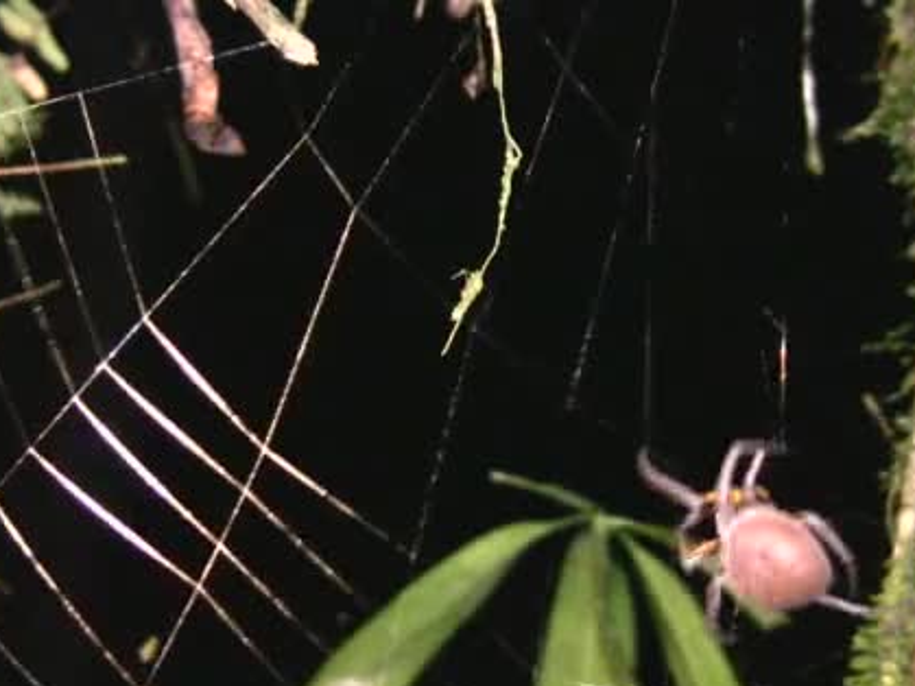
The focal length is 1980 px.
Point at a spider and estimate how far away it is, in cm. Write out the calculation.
Pixel: (756, 538)
Opposite edges: (643, 448), (868, 617)
Size in pixels = sqrt((868 - 643)^2 + (617 - 448)^2) = 281 px
True size ≈ 4.0 cm
Distance from the camera = focal length * true size / size in pixels = 1980 * 4.0 / 281 = 28.2 cm
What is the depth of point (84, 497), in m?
0.316
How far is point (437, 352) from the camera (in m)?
0.296
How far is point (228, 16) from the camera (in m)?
0.297
